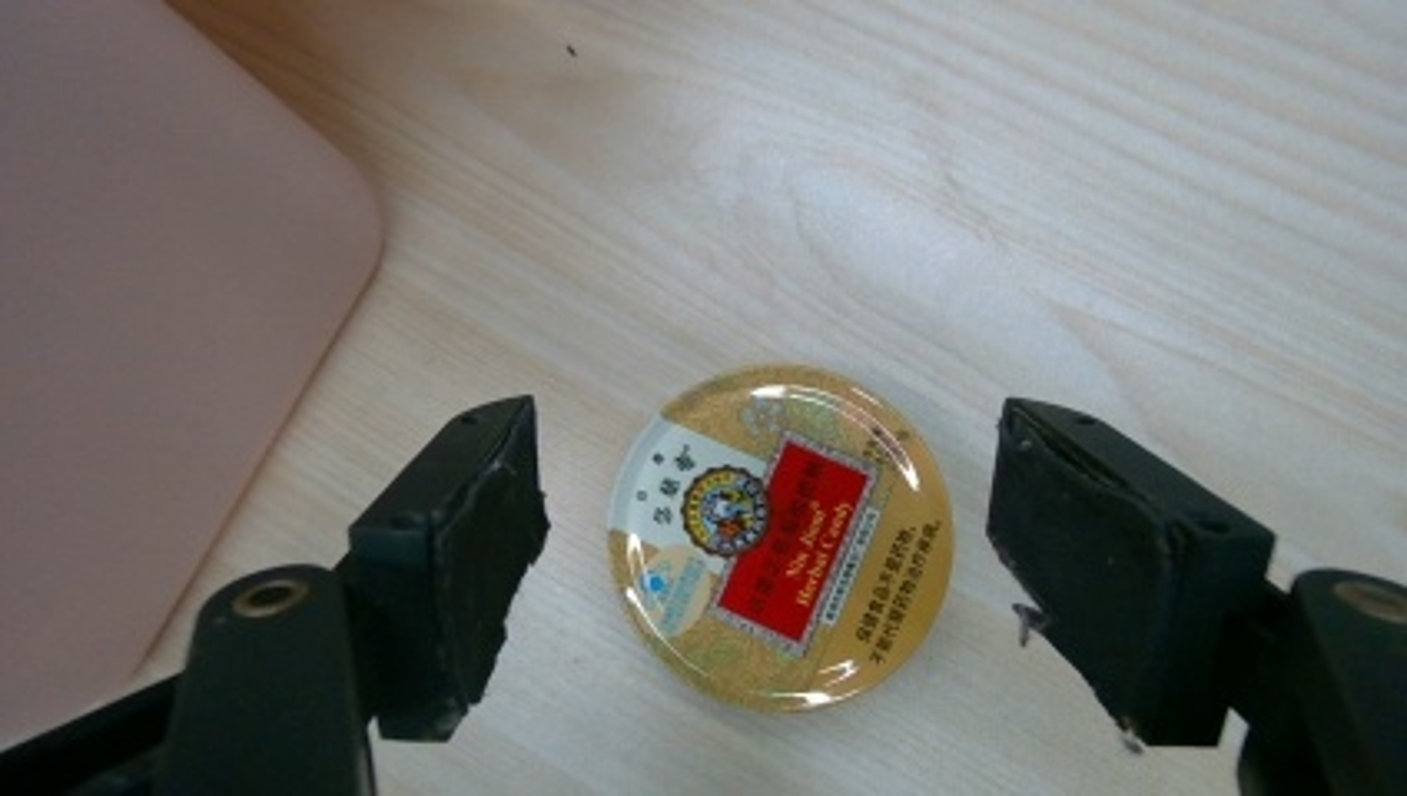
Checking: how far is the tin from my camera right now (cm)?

14.5 cm

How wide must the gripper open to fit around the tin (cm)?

6.8 cm

